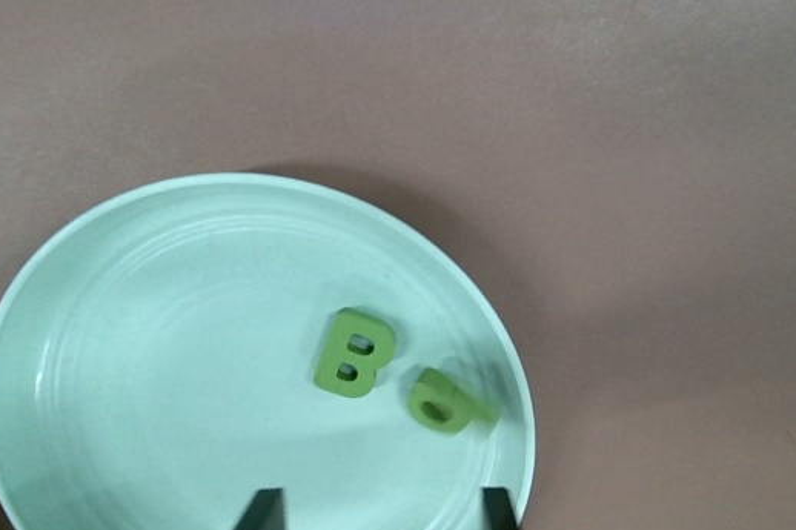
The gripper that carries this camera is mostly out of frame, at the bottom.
### which way in the cam pic up or down so the jaws face the mint green plate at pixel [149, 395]
Up in the wrist-cam view.

### The small green letter at pixel [361, 341] within 4.9 cm of the fingers' ends? Return a boolean.
False

### How far must I translate sideways so my jaws align with the mint green plate?
Estimate: 9.3 cm to the left.

### Measured only along the gripper's pointing direction, how far away from the fingertips is the mint green plate?
About 6.8 cm along the axis.

